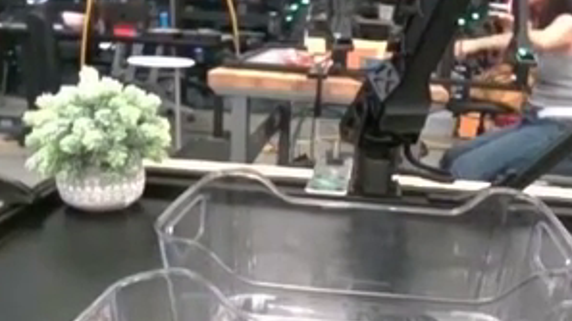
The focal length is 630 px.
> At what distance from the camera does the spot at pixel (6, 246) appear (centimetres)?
67.7
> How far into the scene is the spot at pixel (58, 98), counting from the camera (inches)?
30.5
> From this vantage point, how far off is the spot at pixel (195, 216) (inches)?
19.3
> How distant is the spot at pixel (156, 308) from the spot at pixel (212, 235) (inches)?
7.0
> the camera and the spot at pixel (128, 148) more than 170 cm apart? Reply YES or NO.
NO
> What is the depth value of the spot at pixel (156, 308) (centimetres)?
35.2
